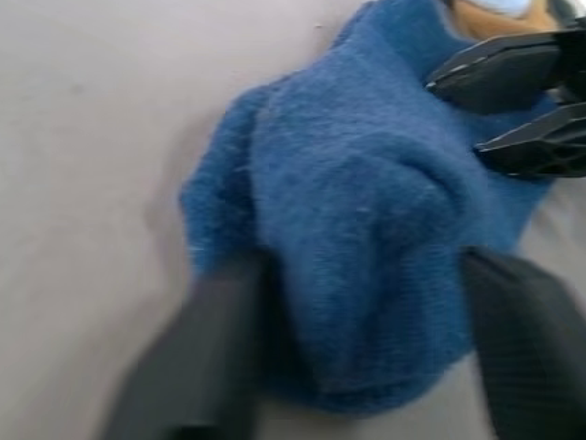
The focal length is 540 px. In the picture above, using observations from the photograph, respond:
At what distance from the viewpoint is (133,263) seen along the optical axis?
0.098m

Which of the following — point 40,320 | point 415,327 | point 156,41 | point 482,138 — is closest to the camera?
point 40,320

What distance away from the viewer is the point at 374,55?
18.0cm

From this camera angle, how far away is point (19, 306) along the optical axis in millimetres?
84

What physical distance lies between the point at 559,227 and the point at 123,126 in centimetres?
16.3

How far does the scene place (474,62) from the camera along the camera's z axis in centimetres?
18.6

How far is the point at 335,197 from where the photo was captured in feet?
0.321

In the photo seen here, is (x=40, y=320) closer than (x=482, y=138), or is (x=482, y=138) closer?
(x=40, y=320)

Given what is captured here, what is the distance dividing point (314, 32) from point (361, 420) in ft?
0.423

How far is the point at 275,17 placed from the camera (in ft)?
0.569

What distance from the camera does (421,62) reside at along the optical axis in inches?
7.88

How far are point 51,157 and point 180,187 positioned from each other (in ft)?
0.082

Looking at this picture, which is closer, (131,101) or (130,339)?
(130,339)

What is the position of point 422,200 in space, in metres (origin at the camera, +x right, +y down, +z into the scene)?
(0.024, -0.004, 0.101)

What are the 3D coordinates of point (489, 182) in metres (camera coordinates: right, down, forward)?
(0.061, -0.012, 0.165)

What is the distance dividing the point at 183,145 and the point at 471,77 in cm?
11.3

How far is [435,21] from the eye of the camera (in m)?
0.206

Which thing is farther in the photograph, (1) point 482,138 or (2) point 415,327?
(1) point 482,138

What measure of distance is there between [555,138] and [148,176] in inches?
4.76

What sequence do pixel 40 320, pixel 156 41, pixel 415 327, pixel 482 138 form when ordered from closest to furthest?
pixel 40 320 → pixel 415 327 → pixel 156 41 → pixel 482 138

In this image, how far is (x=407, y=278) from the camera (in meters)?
0.104

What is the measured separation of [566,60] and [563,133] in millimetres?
52

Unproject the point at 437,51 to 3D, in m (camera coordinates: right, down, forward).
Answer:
(0.054, -0.062, 0.198)
